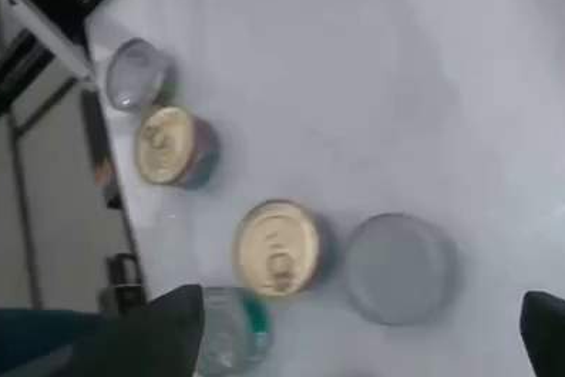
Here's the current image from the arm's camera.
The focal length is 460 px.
How far must the end effector move forward until its tips are level with the gold lid at (276, 241)? Report lengths in cm. Leave out the unit.
27.4

Do we move right or left to line up with the gold lid at (276, 241)?
left

